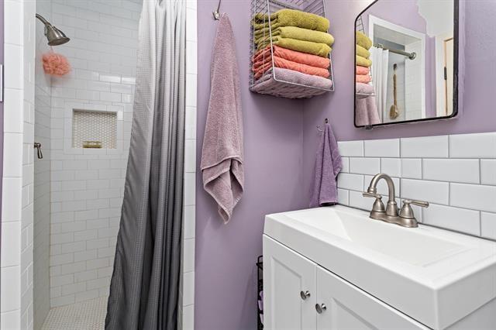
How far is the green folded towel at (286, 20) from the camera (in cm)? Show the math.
Opposite edges: (253, 18), (329, 21)
True span ≈ 37.1 cm
Span in the image = √((329 - 253)² + (21 - 18)²) = 76 px
Focal length ≈ 250 px
Distance = focal length · true span / span in the image = 250 · 37.1 / 76 = 122.0 cm
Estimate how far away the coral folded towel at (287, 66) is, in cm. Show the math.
Opposite edges: (254, 70), (328, 71)
True span ≈ 36.1 cm
Span in the image = √((328 - 254)² + (71 - 70)²) = 74 px
Distance = focal length · true span / span in the image = 250 · 36.1 / 74 = 122.0 cm
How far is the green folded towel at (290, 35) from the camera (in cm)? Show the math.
Opposite edges: (256, 31), (334, 41)
True span ≈ 38.0 cm
Span in the image = √((334 - 256)² + (41 - 31)²) = 79 px
Distance = focal length · true span / span in the image = 250 · 38.0 / 79 = 120.3 cm
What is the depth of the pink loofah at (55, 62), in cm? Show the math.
Opposite edges: (42, 64), (69, 64)
True span ≈ 20.3 cm
Span in the image = 69 - 42 = 27 px
Distance = focal length · true span / span in the image = 250 · 20.3 / 27 = 188.0 cm
